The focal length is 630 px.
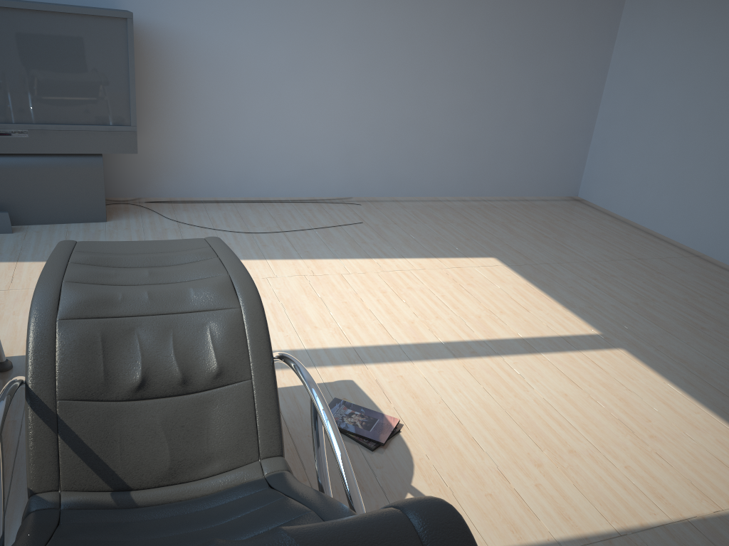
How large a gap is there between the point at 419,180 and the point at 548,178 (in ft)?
4.80

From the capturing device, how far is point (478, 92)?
19.0 feet

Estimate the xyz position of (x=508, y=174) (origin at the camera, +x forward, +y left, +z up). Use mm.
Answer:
(6261, -1430, 978)

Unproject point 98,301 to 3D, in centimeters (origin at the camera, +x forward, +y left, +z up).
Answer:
(200, 84, -9)

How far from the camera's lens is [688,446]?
2791mm

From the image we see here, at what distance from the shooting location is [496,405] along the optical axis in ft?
9.61

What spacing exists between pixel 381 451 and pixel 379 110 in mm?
3671

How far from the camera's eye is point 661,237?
5.68 m

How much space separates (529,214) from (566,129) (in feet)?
3.37

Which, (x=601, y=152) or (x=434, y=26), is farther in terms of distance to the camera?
(x=601, y=152)

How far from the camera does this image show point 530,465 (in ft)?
8.38

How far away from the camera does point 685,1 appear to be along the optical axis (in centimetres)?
533

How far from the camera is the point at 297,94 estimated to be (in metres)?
5.21

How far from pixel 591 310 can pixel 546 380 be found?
1.07m

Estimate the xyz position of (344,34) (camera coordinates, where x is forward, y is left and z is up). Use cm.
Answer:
(515, 16, 195)

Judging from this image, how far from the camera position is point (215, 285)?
7.09 ft

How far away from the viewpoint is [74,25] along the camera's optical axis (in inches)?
161

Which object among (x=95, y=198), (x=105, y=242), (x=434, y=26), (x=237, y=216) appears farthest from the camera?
(x=434, y=26)

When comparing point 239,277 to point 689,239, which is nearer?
point 239,277

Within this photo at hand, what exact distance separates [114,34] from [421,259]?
8.51 ft

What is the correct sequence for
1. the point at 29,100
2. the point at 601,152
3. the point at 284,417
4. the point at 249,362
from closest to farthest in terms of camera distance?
the point at 249,362
the point at 284,417
the point at 29,100
the point at 601,152

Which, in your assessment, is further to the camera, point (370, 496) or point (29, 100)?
point (29, 100)

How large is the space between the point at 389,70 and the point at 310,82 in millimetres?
701
